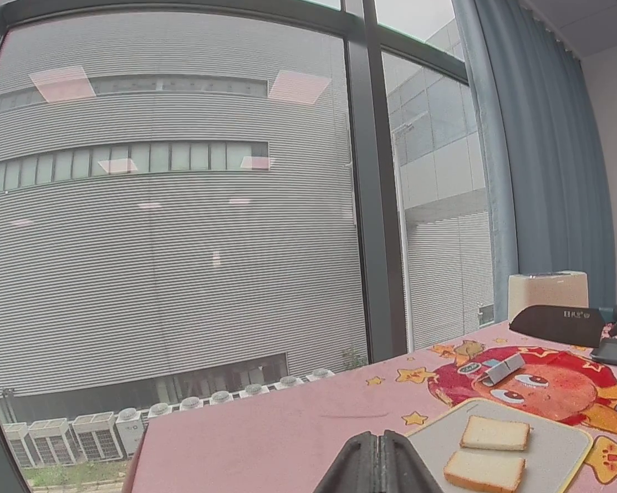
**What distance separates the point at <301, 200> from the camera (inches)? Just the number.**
41.4

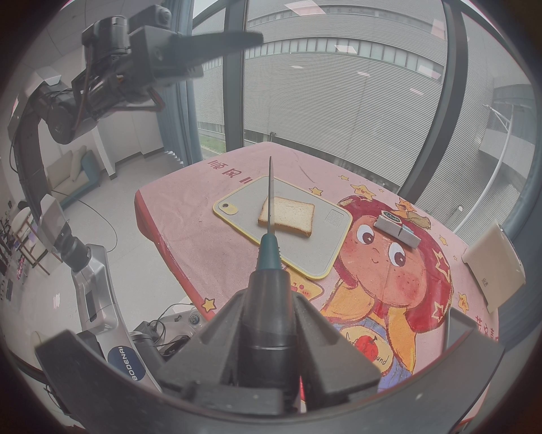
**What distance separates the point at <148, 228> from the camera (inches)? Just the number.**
10.1

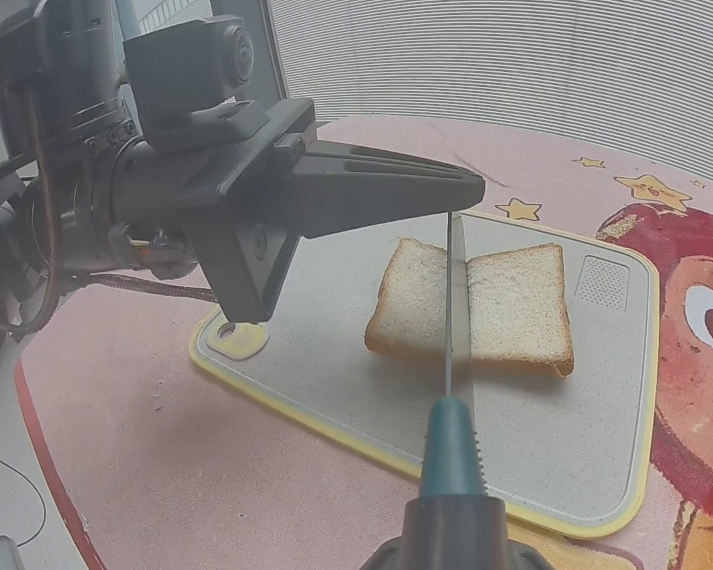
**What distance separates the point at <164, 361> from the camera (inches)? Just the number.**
8.4

